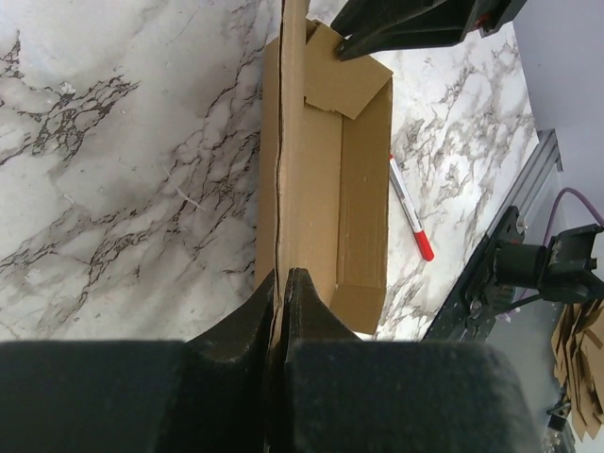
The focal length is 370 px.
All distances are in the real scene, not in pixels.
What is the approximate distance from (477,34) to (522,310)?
44.4cm

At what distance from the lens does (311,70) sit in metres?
0.259

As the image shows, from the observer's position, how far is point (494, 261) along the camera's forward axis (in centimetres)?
52.2

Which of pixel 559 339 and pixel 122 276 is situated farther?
pixel 559 339

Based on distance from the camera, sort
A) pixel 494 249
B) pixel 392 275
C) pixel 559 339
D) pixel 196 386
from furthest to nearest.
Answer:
pixel 559 339, pixel 494 249, pixel 392 275, pixel 196 386

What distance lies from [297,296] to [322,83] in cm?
20.8

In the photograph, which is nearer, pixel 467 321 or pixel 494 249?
pixel 467 321

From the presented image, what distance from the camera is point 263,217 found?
26.1 centimetres

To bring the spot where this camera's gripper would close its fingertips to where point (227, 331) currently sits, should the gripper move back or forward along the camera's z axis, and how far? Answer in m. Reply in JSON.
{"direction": "back", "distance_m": 0.066}

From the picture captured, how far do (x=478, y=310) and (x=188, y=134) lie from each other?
444 millimetres

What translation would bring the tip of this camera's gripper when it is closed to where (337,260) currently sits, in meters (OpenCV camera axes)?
(0.034, 0.006, 0.163)

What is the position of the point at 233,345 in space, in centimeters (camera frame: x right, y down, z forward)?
(-1.4, 2.3, 7.4)

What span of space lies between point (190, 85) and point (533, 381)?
30.12 inches

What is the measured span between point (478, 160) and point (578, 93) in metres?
0.268

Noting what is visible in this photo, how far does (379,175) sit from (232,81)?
13.1 centimetres

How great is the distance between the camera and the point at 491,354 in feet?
0.111

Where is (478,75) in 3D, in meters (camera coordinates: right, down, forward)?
(0.230, -0.207, 0.489)

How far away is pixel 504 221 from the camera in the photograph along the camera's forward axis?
0.556m

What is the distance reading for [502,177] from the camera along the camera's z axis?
0.558 m

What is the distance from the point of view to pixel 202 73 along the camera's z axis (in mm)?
247

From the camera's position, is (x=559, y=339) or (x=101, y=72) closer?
(x=101, y=72)

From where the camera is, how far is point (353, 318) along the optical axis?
0.966 feet

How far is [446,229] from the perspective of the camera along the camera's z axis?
0.460 meters

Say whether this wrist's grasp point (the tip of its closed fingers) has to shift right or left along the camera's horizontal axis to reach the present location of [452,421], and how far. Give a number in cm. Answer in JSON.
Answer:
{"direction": "right", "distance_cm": 1.9}

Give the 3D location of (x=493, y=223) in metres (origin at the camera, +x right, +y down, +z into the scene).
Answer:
(0.278, -0.012, 0.546)

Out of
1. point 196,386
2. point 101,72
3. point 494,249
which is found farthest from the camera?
point 494,249

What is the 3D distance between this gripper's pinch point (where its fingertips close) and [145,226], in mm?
124
